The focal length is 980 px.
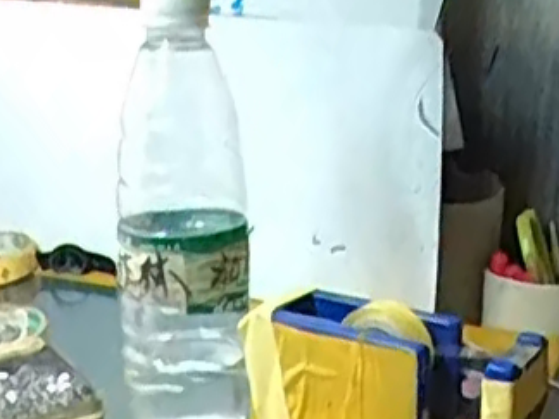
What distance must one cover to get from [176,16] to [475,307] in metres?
0.338

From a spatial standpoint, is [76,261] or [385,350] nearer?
[385,350]

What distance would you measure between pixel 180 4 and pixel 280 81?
200 millimetres

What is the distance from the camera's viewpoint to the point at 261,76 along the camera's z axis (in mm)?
662

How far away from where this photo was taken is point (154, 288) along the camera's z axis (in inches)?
18.70

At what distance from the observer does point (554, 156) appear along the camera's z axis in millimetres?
730

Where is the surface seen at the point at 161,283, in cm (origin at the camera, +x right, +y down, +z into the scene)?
(-5.7, 3.6, 47.2)

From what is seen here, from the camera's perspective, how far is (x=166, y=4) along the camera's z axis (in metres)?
0.461

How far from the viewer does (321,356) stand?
0.436 meters

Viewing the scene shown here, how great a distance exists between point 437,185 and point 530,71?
5.98 inches

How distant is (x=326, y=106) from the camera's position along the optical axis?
64.7 cm

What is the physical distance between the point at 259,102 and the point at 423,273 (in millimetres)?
161

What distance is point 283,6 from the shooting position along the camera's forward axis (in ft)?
2.290

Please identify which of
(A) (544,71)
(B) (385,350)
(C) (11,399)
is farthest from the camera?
(A) (544,71)

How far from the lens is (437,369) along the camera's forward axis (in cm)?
43.8

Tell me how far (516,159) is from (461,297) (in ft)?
0.487

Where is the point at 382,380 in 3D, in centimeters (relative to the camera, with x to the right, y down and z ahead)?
(4.4, 7.4, 42.2)

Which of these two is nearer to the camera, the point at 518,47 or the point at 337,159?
the point at 337,159

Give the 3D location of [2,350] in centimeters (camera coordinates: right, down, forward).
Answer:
(-16.4, 8.4, 58.7)

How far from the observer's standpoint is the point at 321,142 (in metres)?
0.655

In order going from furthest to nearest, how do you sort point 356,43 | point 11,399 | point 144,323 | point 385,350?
point 356,43 → point 11,399 → point 144,323 → point 385,350

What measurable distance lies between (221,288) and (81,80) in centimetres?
38.0

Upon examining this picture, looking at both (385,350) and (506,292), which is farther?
(506,292)
